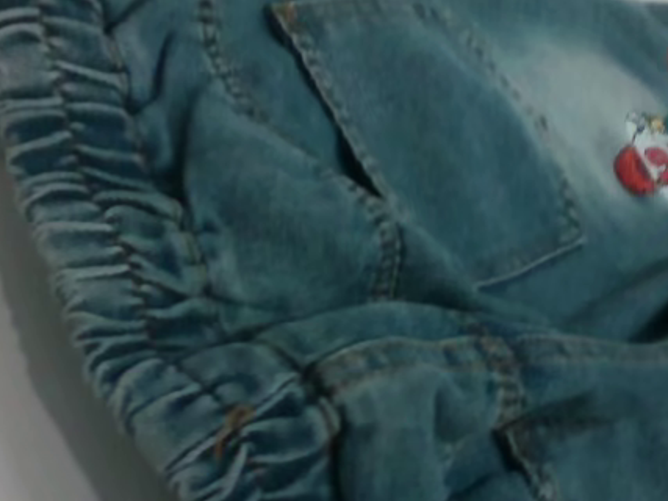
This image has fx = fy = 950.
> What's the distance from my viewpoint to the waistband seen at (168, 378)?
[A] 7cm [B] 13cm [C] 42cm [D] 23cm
D
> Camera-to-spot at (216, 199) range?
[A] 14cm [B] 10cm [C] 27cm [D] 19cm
C
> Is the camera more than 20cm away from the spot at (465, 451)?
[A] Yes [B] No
A
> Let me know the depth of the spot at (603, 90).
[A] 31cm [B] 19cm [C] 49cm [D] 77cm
C
